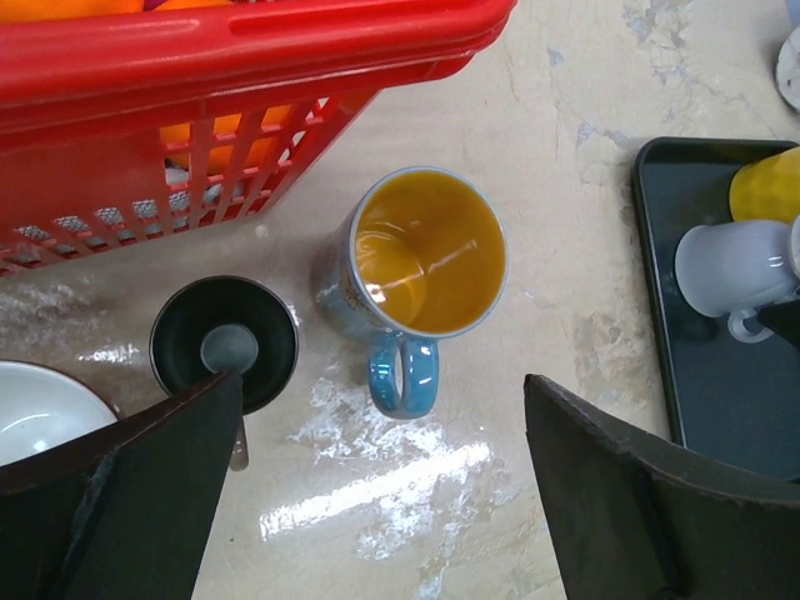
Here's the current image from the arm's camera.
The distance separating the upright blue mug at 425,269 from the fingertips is 0.20 m.
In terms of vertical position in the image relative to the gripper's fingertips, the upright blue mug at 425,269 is further up.
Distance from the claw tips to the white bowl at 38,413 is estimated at 0.23 m.
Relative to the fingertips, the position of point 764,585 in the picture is lower.
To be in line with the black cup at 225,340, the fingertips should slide 0.10 m left.
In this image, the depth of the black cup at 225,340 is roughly 0.30 m.
